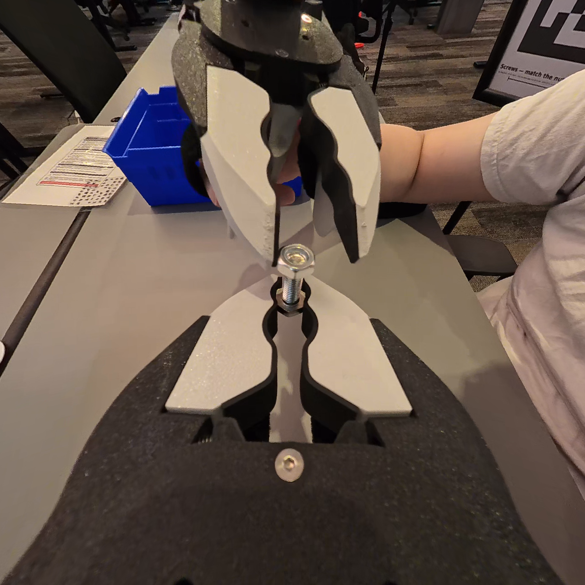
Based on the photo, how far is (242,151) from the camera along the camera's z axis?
9.3 cm

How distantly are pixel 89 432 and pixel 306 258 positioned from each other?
0.994ft

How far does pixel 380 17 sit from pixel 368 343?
245.6cm

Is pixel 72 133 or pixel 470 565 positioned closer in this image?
pixel 470 565

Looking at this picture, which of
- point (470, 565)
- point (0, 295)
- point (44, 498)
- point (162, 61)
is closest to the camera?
point (470, 565)

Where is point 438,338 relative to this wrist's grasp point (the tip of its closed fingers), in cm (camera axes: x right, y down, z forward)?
(17.6, 6.2, 14.9)

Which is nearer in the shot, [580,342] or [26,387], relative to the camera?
[580,342]

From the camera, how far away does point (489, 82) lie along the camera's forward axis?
0.568m

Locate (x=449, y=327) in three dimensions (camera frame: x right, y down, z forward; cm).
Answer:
(19.2, 4.3, 30.0)

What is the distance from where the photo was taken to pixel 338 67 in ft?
0.420

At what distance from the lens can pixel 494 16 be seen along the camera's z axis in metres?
3.345

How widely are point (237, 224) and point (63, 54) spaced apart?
127.4cm

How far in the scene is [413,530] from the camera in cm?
4.1

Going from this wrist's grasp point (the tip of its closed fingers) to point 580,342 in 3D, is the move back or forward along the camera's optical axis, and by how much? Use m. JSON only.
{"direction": "forward", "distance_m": 0.095}

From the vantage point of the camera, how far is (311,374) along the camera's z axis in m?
0.073

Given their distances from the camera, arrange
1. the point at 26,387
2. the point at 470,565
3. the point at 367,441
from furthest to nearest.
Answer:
the point at 26,387 > the point at 367,441 > the point at 470,565

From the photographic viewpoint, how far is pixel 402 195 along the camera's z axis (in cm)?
36.7

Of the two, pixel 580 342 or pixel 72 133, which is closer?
pixel 580 342

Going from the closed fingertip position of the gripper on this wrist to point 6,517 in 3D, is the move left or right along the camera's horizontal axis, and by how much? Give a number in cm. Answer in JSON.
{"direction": "left", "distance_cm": 24.8}

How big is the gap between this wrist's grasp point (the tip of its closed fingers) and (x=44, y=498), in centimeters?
30.3

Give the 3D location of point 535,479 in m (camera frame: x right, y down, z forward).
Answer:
(0.218, 0.168, 0.221)

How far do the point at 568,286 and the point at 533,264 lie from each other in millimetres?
58

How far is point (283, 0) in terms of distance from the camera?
13.1cm

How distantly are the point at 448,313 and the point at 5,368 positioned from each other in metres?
0.532

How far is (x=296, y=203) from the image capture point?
0.427 m

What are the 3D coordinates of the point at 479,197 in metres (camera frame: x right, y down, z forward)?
(0.238, -0.122, 0.313)

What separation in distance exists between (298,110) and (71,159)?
0.613 meters
